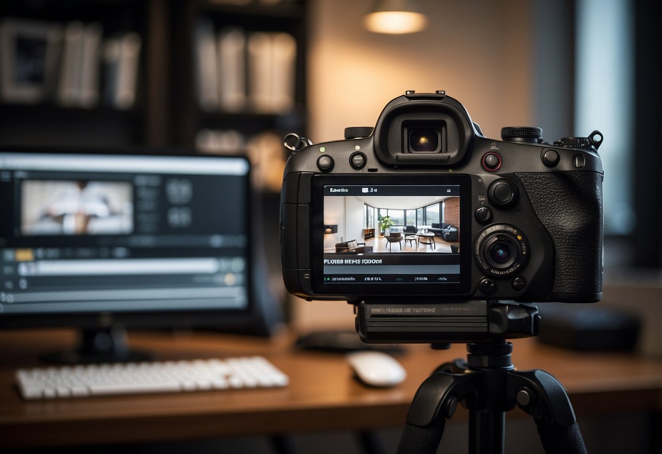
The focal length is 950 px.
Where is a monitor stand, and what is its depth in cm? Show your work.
Pixel: (98, 348)
Edges: (40, 357), (151, 354)
Size in the image = sqrt((151 - 40)^2 + (357 - 354)^2) = 111 px
Physical size ≈ 14.3 cm
Depth = focal length * physical size / size in the image = 950 * 14.3 / 111 = 122.4 cm
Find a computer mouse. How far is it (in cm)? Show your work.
Pixel: (376, 369)
Edges: (347, 358), (406, 377)
Size in the image = sqrt((406 - 347)^2 + (377 - 358)^2) = 62 px
Physical size ≈ 7.0 cm
Depth = focal length * physical size / size in the image = 950 * 7.0 / 62 = 107.3 cm
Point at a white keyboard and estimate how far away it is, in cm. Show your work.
Pixel: (149, 378)
Edges: (18, 382), (282, 372)
Size in the image = sqrt((282 - 18)^2 + (382 - 372)^2) = 264 px
Physical size ≈ 29.8 cm
Depth = focal length * physical size / size in the image = 950 * 29.8 / 264 = 107.2 cm
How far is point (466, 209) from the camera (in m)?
0.773
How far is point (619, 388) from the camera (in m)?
1.075
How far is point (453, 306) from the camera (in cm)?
76.5
